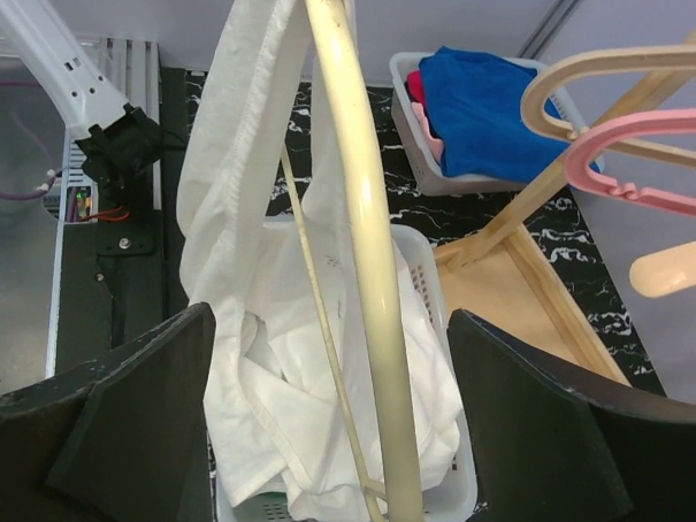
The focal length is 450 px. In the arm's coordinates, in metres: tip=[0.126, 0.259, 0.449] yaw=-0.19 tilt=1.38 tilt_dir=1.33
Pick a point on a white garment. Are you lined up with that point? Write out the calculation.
White garment: pixel (273, 409)
Going straight down, the gripper lands at: (327, 317)
Error right in the picture ~ 0.018 m (as if seen from straight overhead; perspective puts the point's pixel left of the landing spot)
Error up in the picture ~ 0.020 m (as if seen from straight overhead; perspective puts the point's pixel below the landing spot)
Picture right, in the arm's axes = (cos(yaw), sin(yaw)) = (cos(-0.19), sin(-0.19)) = (0.982, -0.189)
Picture up, in the arm's axes = (-sin(yaw), cos(yaw)) = (0.189, 0.982)
Move = error right * picture right + error up * picture up = 0.018 * (0.982, -0.189) + 0.020 * (0.189, 0.982) = (0.021, 0.016) m
Target = tip + move = (0.126, 0.259) + (0.021, 0.016) = (0.147, 0.275) m
Length of the move = sqrt(0.021**2 + 0.016**2) = 0.026 m
Lined up (within 0.02 m)? 0.026 >= 0.02, so no
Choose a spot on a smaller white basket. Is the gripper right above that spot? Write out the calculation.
Smaller white basket: pixel (449, 504)
Going straight down, the gripper lands at: (327, 317)
Error right in the picture ~ 0.217 m
Error up in the picture ~ -0.053 m
Picture right, in the arm's axes = (cos(yaw), sin(yaw)) = (cos(-0.19), sin(-0.19)) = (0.982, -0.189)
Picture up, in the arm's axes = (-sin(yaw), cos(yaw)) = (0.189, 0.982)
Move = error right * picture right + error up * picture up = 0.217 * (0.982, -0.189) + (-0.053) * (0.189, 0.982) = (0.203, -0.093) m
Target = tip + move = (0.126, 0.259) + (0.203, -0.093) = (0.329, 0.166) m
Length of the move = sqrt(0.203**2 + (-0.093)**2) = 0.223 m
Lined up (within 0.02 m)? 0.223 >= 0.02, so no
